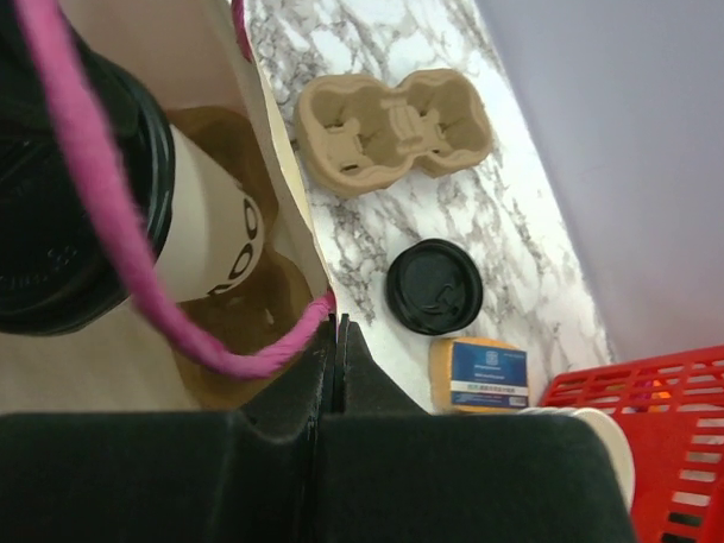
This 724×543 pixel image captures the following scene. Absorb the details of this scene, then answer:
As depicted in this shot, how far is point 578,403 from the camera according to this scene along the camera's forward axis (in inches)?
18.72

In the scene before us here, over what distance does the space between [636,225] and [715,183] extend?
92mm

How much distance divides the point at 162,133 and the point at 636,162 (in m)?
0.55

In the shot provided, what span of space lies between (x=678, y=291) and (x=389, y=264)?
346mm

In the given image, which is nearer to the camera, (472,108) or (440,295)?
(440,295)

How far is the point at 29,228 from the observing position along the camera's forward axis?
0.418ft

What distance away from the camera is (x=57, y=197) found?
0.13 m

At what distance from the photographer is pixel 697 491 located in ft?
1.03

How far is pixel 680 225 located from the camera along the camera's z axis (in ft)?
1.69

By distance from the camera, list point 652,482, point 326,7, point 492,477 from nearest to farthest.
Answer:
point 492,477
point 652,482
point 326,7

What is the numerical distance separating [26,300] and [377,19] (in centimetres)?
52.1

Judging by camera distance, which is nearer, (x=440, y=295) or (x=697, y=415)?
(x=697, y=415)

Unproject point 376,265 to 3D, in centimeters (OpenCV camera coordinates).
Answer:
(1.4, -0.6, 47.1)

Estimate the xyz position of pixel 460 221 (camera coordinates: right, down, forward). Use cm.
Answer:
(11.3, -5.7, 53.6)

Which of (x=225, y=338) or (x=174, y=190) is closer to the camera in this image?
(x=174, y=190)

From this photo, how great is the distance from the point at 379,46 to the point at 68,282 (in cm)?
49.3

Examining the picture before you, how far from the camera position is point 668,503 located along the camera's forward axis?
1.064 feet

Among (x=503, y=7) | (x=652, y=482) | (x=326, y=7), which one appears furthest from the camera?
(x=503, y=7)

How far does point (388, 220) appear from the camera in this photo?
49.0cm

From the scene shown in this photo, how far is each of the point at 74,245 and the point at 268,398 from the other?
0.256 feet

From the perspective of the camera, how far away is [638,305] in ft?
1.91

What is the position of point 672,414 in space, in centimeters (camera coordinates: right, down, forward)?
(25.3, 11.6, 37.7)

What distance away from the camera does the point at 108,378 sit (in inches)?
12.62
